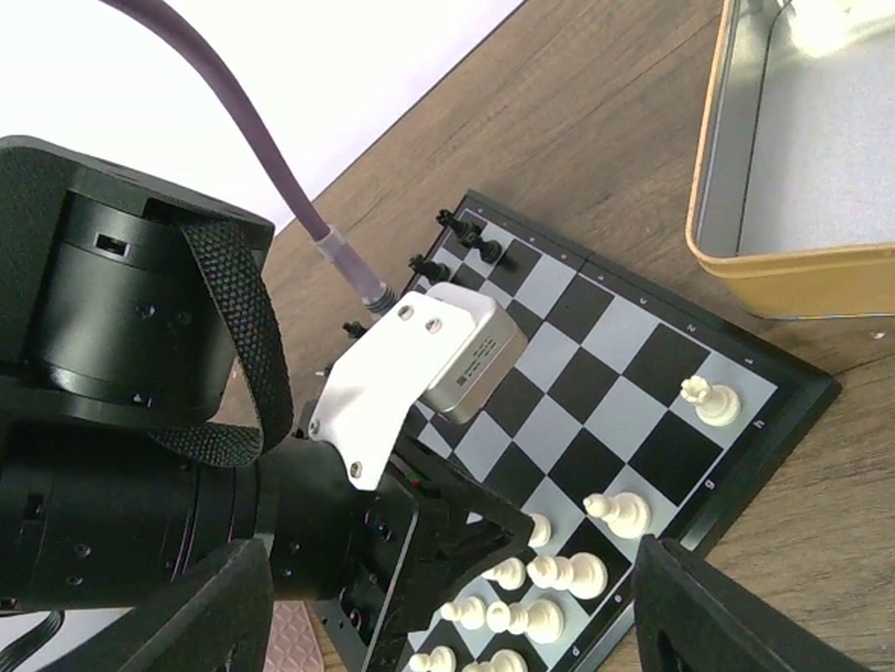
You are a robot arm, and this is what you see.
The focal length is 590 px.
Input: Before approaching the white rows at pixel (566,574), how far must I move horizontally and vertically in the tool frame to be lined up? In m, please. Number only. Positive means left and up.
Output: [-0.049, -0.113]
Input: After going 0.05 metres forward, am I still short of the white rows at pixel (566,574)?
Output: yes
